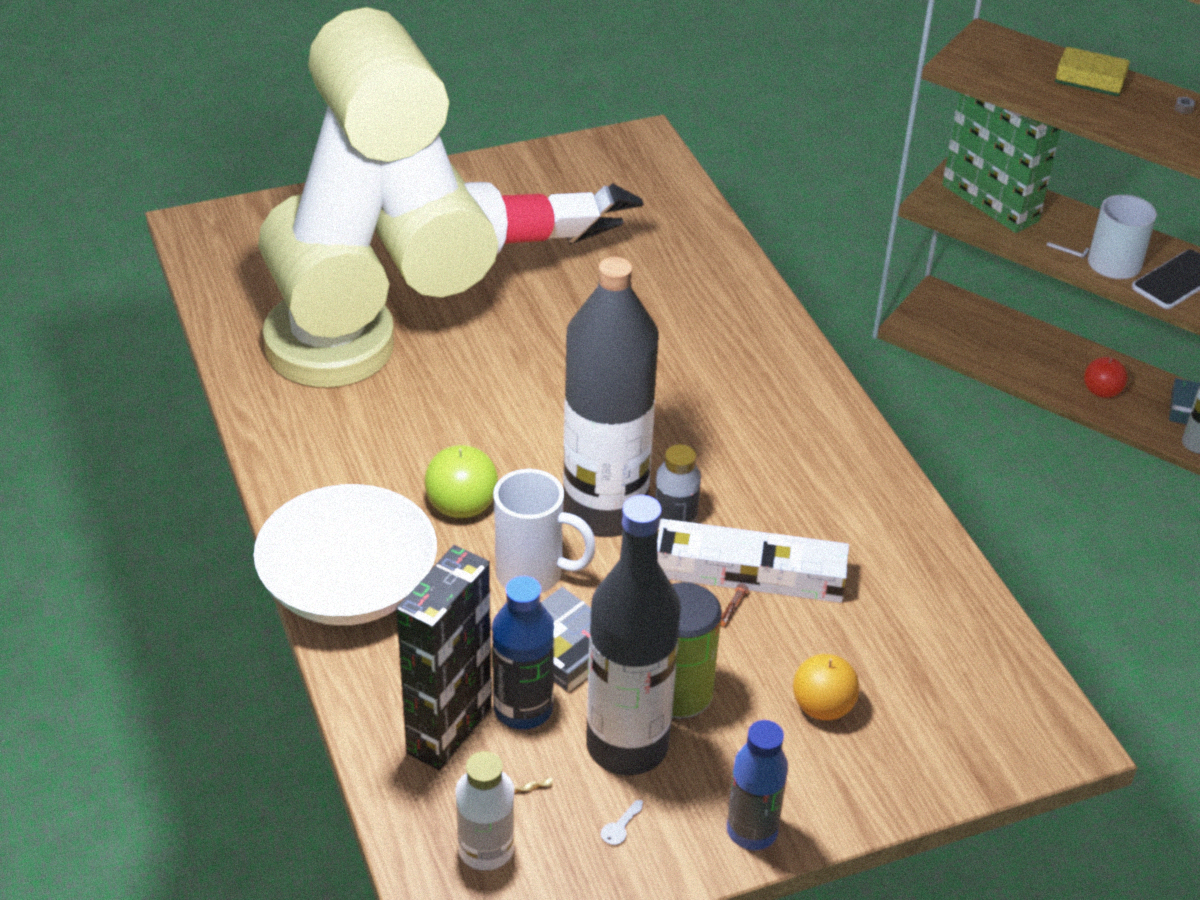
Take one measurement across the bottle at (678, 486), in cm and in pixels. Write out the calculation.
Physical size ≈ 8.0 cm
Endpoints: (678, 445), (678, 521)
Size in the image = 521 - 445 = 76 px
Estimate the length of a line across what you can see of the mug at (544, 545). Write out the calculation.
Physical size ≈ 11.8 cm
Endpoints: (543, 472), (545, 591)
Size in the image = sqrt((545 - 543)^2 + (591 - 472)^2) = 119 px
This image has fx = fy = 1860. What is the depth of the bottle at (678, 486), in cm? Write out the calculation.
Depth = focal length * physical size / size in the image = 1860 * 8.0 / 76 = 195.8 cm
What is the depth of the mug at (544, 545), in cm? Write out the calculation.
Depth = focal length * physical size / size in the image = 1860 * 11.8 / 119 = 184.4 cm
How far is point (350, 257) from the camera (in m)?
1.941
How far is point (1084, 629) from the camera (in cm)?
278.3
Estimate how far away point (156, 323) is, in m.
3.242
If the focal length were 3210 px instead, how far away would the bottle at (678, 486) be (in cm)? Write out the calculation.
Depth = focal length * physical size / size in the image = 3210 * 8.0 / 76 = 337.9 cm
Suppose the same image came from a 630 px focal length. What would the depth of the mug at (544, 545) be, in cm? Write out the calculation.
Depth = focal length * physical size / size in the image = 630 * 11.8 / 119 = 62.5 cm
